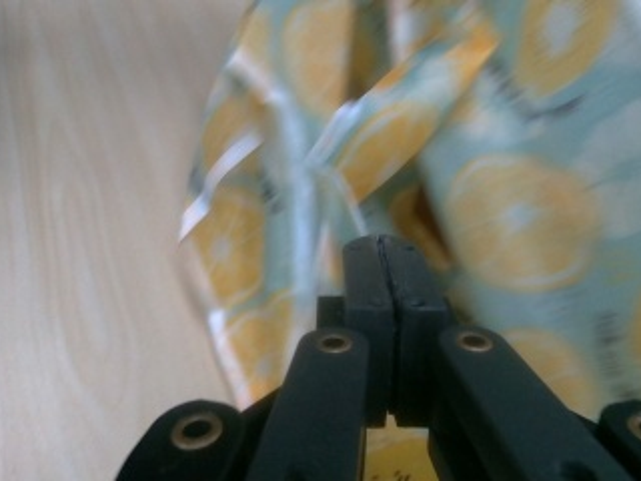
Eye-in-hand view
> Determine whether the point at x=223, y=51 is positioned farther from the camera than the point at x=453, y=355.
Yes.
> What is the distance between the camera and the point at x=151, y=333 in cm? Use a full sentence.
From where the picture was taken, the point at x=151, y=333 is about 20.6cm away.
> Find the depth of the point at x=231, y=27. In cm, please. Use a full sentence.
The distance from the camera to the point at x=231, y=27 comes out to 31.1cm.
> what depth is the point at x=409, y=401 at
In cm, please. Use a full sentence.
Relative to the camera, the point at x=409, y=401 sits at a depth of 7.9cm.
> How far away from the viewer does the point at x=119, y=403 sit in cm? Use a full sentence.
The camera is separated from the point at x=119, y=403 by 19.1cm.
> What's the z-distance of the point at x=37, y=49 from the camera in cm? Use a full sentence.
Relative to the camera, the point at x=37, y=49 sits at a depth of 30.0cm.
